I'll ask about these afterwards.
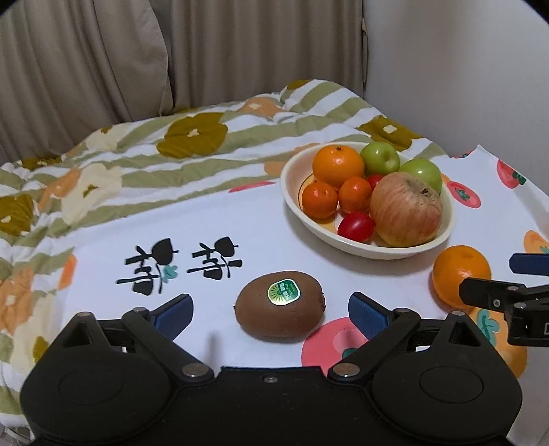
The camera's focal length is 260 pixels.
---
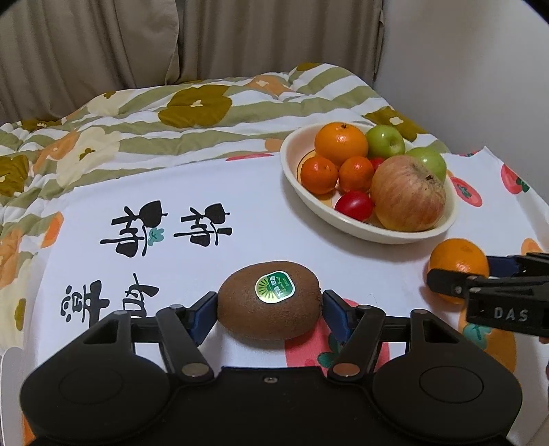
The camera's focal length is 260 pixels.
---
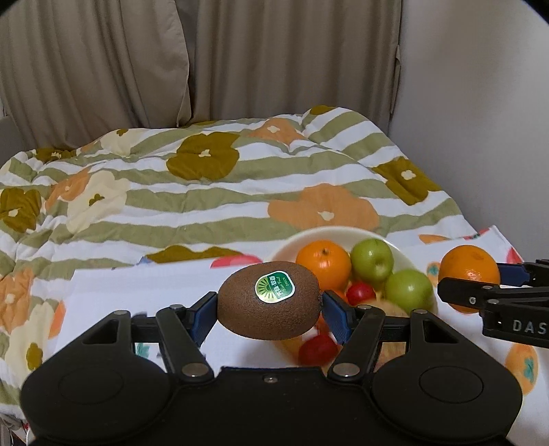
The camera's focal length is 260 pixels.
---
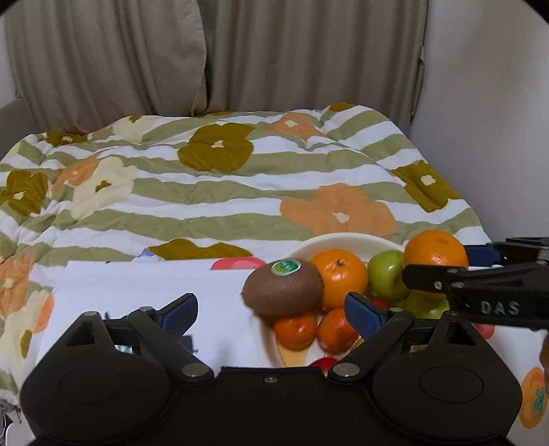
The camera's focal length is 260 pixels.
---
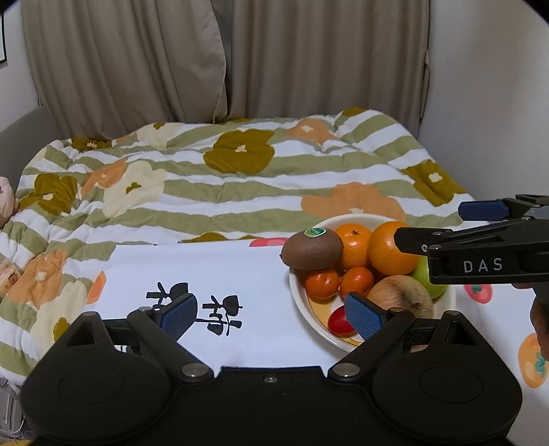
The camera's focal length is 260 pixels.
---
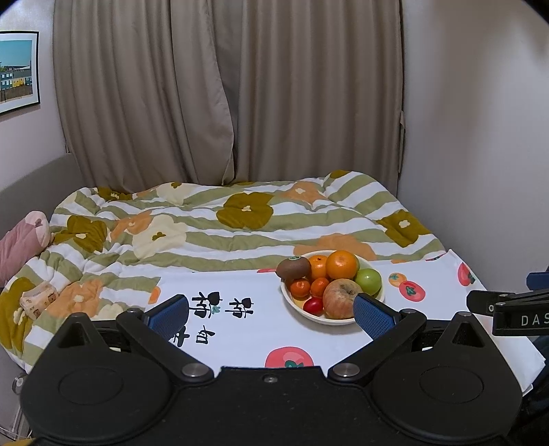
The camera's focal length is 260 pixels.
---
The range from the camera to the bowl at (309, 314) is 15.9 inches.
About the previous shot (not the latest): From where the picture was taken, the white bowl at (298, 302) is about 9.7 inches away.
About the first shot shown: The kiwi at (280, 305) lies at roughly 6.5 inches from the camera.
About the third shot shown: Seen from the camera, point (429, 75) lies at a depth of 31.8 inches.
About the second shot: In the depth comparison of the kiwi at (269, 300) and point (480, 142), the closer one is the kiwi at (269, 300).
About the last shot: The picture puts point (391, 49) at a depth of 41.7 inches.
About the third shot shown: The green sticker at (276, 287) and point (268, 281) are 0.2 inches apart.
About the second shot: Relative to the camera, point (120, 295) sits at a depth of 7.1 inches.
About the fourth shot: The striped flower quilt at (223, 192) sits 26.4 inches from the camera.
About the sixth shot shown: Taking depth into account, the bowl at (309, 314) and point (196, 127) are 46.5 inches apart.
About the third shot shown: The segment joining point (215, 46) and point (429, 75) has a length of 38.0 inches.
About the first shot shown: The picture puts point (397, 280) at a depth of 8.4 inches.
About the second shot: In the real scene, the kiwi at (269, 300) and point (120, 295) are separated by 5.2 inches, point to point.
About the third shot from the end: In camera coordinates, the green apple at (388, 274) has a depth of 8.7 inches.
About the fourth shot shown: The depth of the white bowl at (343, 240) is 10.8 inches.
